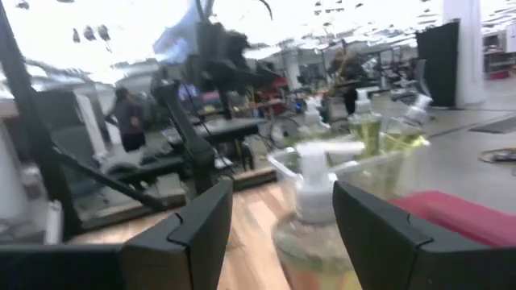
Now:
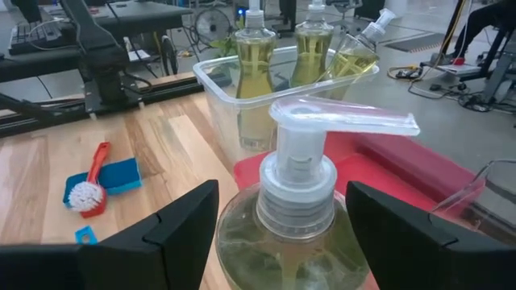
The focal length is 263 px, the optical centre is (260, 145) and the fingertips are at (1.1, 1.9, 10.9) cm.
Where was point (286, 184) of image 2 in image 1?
[308, 188]
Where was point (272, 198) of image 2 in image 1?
[302, 197]
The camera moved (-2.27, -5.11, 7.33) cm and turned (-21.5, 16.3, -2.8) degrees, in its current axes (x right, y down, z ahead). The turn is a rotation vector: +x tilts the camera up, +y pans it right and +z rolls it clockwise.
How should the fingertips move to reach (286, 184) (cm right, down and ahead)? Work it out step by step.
Match in image 1: (308, 188)
Lens distortion: small
Corrected for the turn = (308, 188) rotated by (21.5, -16.3, 2.8) degrees = (232, 88)
Shift in y = 88 − 184 = -96 px
Pixels from centre = 88 − 145 = -57 px
Depth = (focal length × move down − pixels from centre × move ahead) / shift = (263 × (-5.11) − (-57) × 7.33) / (-96) = (-1343.93 − (-417.81)) / (-96) = -926.12 / (-96) = 9.6 cm
Right of the camera = (x − centre x) × depth / focal length = (286 − 260) × 9.6 / 263 = 0.9 cm
Down from the camera = (y − centre y) × depth / focal length = (184 − 145) × 9.6 / 263 = 1.4 cm
From the fingertips = (right, down, depth) − fingertips = (0.9, 1.4, 9.6) − (1.1, 1.9, 10.9) = (-0.2, -0.5, -1.3) cm
Between the fingers? yes
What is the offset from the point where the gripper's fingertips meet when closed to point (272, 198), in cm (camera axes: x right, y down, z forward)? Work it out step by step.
Match in image 1: (302, 197)
Lens distortion: small
Corrected for the turn = (302, 197) rotated by (21.5, -16.3, 2.8) degrees = (226, 97)
Shift in y = 97 − 198 = -101 px
Pixels from centre = 97 − 145 = -48 px
Depth = (focal length × move down − pixels from centre × move ahead) / shift = (263 × (-5.11) − (-48) × 7.33) / (-101) = (-1343.93 − (-351.84)) / (-101) = -992.09 / (-101) = 9.8 cm
Right of the camera = (x − centre x) × depth / focal length = (272 − 260) × 9.8 / 263 = 0.4 cm
Down from the camera = (y − centre y) × depth / focal length = (198 − 145) × 9.8 / 263 = 2.0 cm
From the fingertips = (right, down, depth) − fingertips = (0.4, 2.0, 9.8) − (1.1, 1.9, 10.9) = (-0.7, 0.1, -1.1) cm
Between the fingers? yes
